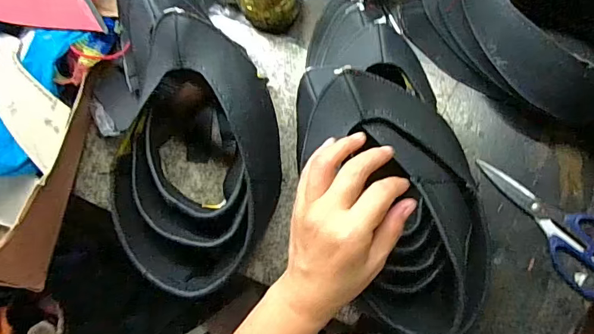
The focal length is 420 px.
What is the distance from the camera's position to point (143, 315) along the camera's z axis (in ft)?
2.34

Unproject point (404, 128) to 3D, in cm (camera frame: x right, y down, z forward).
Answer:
(10.2, -3.6, 38.9)

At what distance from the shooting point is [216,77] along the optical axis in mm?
398

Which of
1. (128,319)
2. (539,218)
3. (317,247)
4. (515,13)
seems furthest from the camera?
(128,319)

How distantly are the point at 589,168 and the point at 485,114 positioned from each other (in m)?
0.13

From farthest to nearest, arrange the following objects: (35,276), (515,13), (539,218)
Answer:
(35,276)
(539,218)
(515,13)

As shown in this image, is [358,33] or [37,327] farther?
[37,327]

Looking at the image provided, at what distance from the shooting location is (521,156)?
1.525 feet

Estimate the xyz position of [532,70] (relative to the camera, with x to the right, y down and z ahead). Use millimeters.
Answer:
(240, -98, 404)

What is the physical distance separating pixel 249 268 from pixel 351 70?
0.830 feet

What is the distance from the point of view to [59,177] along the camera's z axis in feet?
1.57

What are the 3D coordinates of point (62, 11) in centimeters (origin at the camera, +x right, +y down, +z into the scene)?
(-24.5, -16.6, 48.2)

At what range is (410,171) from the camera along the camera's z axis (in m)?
0.37

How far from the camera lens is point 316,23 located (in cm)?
51.2

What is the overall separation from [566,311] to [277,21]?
1.516 ft

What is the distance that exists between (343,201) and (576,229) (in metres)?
0.30

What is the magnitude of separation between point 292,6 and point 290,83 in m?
0.09

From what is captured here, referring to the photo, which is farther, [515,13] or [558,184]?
[558,184]

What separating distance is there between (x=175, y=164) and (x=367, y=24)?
277mm

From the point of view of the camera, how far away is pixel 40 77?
47.8 centimetres

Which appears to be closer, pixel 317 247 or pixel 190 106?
pixel 317 247

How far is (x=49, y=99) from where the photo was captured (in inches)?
18.62

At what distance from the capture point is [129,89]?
1.652 feet
